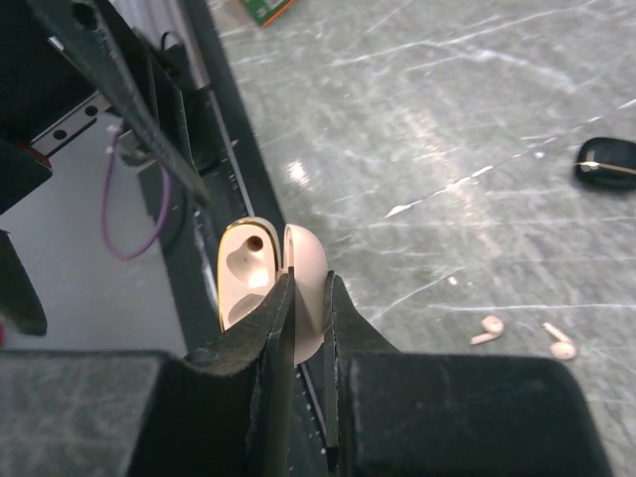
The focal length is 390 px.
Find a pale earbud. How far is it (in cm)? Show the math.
Pixel: (491, 323)
Edge pixels: (483, 342), (497, 317)
Size in pixels = sqrt((497 - 483)**2 + (342 - 317)**2) = 29 px
Real size ~ 2.5 cm
Depth = focal length * real size / size in pixels = 390 * 2.5 / 29 = 33.6 cm
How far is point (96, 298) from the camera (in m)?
0.491
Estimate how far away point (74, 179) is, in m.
0.549
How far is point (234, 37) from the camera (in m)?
0.513
